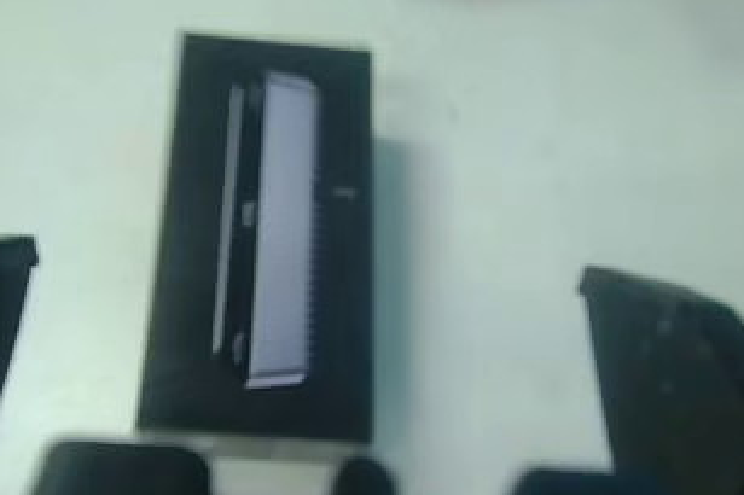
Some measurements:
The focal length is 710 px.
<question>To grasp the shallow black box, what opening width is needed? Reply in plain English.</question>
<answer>The shallow black box measures 59mm across.</answer>
